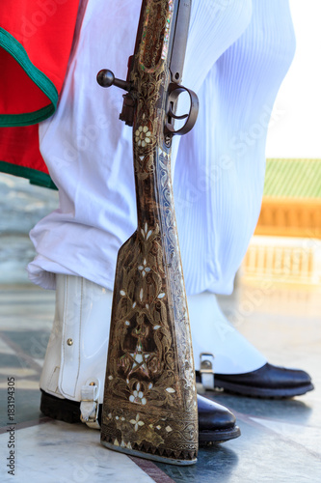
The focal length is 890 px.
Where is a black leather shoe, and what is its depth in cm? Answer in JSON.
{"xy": [208, 416], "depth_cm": 121.2}
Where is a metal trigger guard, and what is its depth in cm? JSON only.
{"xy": [172, 115], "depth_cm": 116.4}
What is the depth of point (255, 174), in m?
1.689
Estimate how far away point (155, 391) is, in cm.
112.8
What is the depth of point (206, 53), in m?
1.305
